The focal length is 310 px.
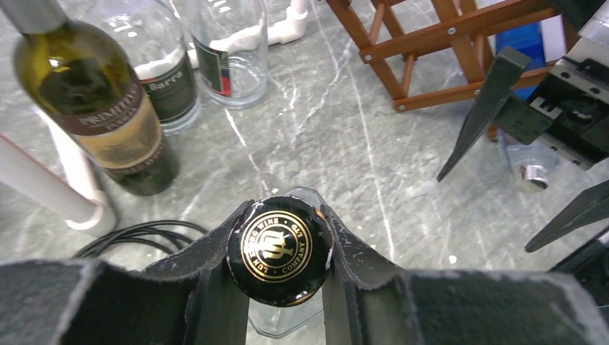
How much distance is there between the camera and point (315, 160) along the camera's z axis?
16.97 inches

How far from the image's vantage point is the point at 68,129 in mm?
242

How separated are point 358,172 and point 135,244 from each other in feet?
0.958

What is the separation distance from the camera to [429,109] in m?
0.497

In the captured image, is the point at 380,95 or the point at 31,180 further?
the point at 380,95

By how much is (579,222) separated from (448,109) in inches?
12.06

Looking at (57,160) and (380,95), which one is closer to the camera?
(57,160)

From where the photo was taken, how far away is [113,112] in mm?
243

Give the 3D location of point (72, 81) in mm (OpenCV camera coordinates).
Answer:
(-161, -65, 214)

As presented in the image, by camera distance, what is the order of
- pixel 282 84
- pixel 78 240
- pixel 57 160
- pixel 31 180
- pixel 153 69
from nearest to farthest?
1. pixel 31 180
2. pixel 153 69
3. pixel 78 240
4. pixel 57 160
5. pixel 282 84

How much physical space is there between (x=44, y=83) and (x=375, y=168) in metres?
0.364

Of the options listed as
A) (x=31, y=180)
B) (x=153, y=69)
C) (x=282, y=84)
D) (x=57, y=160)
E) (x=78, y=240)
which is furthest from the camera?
(x=282, y=84)

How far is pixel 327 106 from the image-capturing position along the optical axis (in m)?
0.475

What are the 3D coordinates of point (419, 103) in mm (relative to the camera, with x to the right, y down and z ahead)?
(171, -104, 454)

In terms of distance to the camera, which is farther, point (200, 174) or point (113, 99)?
point (200, 174)

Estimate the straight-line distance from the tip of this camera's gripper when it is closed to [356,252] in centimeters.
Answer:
5.9

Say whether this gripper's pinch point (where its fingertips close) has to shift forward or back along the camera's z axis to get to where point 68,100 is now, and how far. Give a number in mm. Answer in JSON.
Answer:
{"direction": "forward", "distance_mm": 71}

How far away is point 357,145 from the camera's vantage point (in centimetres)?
45.1

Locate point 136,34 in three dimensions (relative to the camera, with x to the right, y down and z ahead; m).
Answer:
(-0.162, -0.136, 0.297)

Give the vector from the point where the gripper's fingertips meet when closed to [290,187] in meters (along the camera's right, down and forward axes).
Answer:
(-0.011, 0.000, 0.259)

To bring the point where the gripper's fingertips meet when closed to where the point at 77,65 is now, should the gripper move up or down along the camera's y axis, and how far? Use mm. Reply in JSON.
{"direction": "up", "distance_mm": 93}

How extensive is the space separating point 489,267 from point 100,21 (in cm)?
51.3

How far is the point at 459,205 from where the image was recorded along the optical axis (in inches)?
16.90

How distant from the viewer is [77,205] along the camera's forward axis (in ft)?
0.940

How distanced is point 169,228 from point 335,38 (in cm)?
41.1

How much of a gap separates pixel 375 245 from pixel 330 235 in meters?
0.305

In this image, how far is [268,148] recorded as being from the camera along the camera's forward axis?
1.411 feet
